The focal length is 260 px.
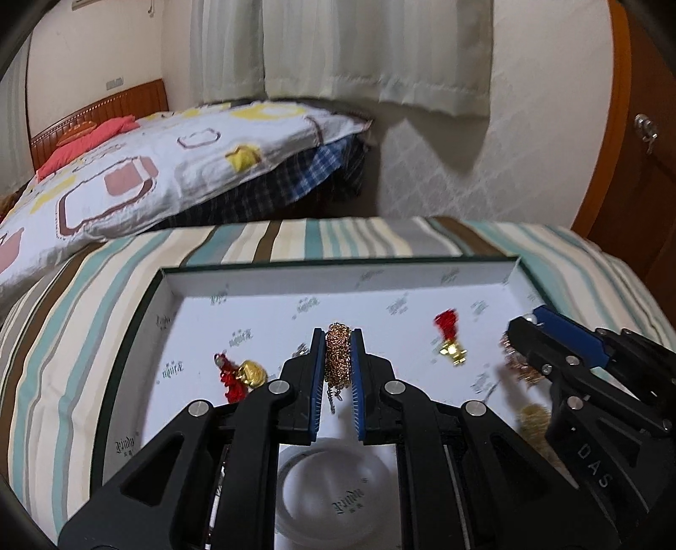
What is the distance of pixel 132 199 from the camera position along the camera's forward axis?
37.2 centimetres

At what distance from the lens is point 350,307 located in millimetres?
202

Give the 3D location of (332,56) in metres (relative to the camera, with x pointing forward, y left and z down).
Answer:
(0.568, 0.017, -0.634)

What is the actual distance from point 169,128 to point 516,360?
1115mm

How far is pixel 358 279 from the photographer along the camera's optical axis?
205 millimetres

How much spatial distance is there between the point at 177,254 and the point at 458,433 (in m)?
0.302

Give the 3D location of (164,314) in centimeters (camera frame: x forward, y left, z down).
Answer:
(18.0, 14.4, 3.4)

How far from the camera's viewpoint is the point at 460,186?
703 mm

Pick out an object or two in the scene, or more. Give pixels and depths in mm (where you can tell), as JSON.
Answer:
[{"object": "red-and-gold charm", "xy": [241, 374], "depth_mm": 150}, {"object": "white tray", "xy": [271, 291], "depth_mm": 205}, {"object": "bunched gold chain", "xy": [336, 358]}, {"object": "striped bench", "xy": [85, 304]}]

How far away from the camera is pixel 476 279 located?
21.8cm

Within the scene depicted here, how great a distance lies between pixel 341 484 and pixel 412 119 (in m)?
0.841

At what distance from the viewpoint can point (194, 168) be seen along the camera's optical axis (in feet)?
1.524

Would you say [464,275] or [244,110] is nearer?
[464,275]

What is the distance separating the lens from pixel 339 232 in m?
0.302

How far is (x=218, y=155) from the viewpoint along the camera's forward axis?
50.1cm

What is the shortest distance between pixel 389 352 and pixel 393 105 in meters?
0.776

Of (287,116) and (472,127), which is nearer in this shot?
(472,127)

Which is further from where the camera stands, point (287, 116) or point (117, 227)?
point (287, 116)
